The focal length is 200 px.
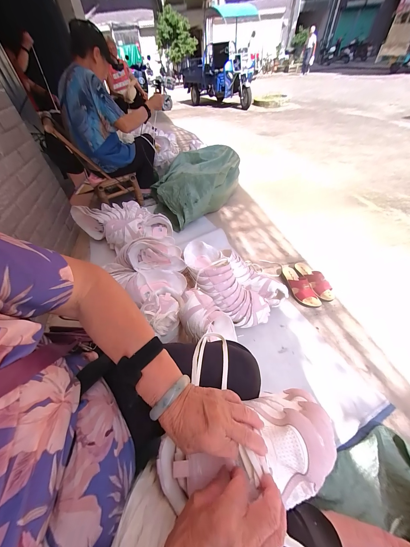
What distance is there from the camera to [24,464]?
156 millimetres

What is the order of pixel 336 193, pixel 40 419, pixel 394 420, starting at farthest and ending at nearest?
pixel 336 193 → pixel 394 420 → pixel 40 419

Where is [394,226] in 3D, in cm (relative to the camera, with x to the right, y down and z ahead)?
(118.4, -30.3, 131.9)

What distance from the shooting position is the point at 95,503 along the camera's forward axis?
0.711 feet

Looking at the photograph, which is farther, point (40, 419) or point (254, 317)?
point (254, 317)

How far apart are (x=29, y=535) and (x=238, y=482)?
0.623 ft

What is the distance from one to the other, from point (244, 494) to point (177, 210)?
3.896ft

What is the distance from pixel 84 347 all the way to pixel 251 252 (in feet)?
3.134

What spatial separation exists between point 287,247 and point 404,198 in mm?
1153

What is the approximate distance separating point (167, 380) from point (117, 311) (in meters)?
0.112

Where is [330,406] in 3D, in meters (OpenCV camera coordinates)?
(0.380, 0.407, 0.663)

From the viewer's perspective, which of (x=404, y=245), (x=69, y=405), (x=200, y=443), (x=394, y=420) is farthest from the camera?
(x=404, y=245)

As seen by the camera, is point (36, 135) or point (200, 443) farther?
point (36, 135)

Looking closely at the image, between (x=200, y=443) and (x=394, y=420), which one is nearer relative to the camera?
(x=200, y=443)

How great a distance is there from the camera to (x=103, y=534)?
0.716 feet

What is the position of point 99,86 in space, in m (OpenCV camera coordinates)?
(-0.512, -0.901, 0.868)

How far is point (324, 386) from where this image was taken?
694 mm

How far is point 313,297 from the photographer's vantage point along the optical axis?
900 millimetres

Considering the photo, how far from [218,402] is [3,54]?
1930 mm

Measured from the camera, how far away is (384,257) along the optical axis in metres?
1.263

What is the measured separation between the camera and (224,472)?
10.50 inches

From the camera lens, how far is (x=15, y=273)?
0.600 ft

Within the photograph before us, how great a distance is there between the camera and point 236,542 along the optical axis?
19.2cm
